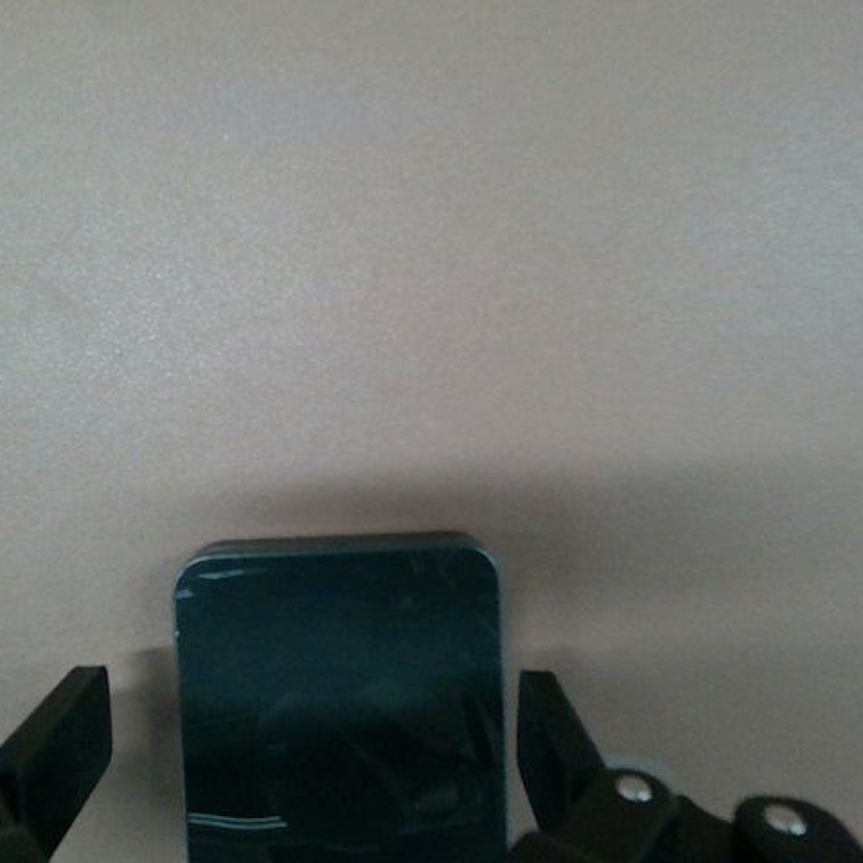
finger-to-phone gap (centimeters): 1.4
